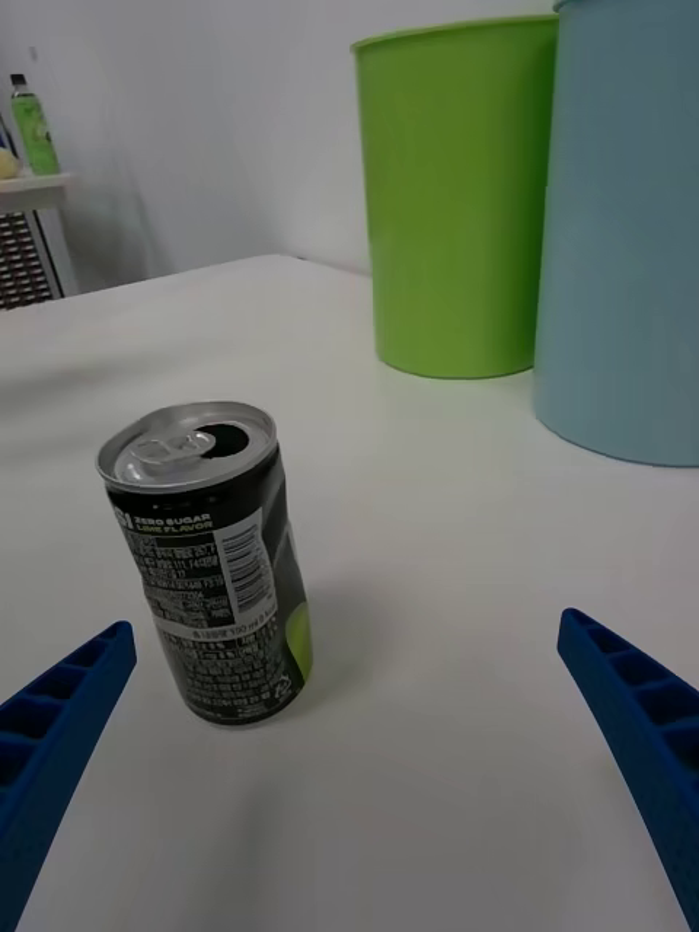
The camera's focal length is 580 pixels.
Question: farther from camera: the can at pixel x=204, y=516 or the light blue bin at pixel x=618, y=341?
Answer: The light blue bin lies farther out.

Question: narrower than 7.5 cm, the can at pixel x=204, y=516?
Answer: yes

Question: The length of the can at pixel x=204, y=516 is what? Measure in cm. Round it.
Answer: Roughly 11 cm.

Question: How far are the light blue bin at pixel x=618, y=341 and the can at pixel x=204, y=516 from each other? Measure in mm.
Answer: Somewhere around 246 mm.

